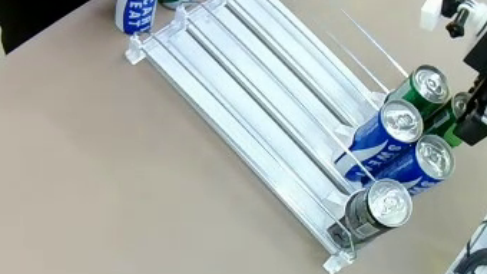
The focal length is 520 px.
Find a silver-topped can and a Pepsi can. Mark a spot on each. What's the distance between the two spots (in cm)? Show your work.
Silver-topped can: pixel (378, 210), depth: about 52.1 cm
Pepsi can: pixel (390, 132), depth: about 53.0 cm
Offset in the image plane: about 8.3 cm
Depth offset = 53.0 - 52.1 = 0.9 cm
Distance = sqrt(offset in the image plane^2 + depth offset^2) = sqrt(8.3^2 + 0.9^2) = 8.3 cm
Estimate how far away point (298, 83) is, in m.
0.678
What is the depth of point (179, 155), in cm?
61.5
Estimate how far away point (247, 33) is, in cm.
68.1
